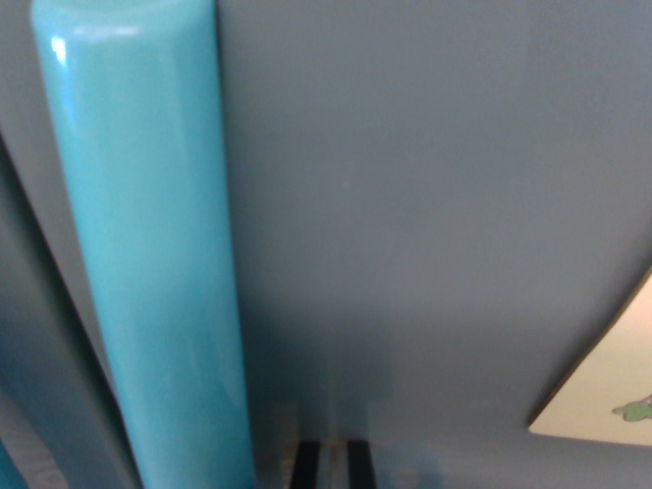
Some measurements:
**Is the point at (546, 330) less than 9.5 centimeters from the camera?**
no

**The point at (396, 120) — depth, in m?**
The camera is 0.089 meters from the point at (396, 120).

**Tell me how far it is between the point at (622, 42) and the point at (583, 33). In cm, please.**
Estimated: 0.6 centimeters.

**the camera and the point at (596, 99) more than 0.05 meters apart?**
yes

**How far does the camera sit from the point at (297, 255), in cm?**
That's 10.7 centimeters.

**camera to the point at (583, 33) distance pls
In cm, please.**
8.1 centimeters.

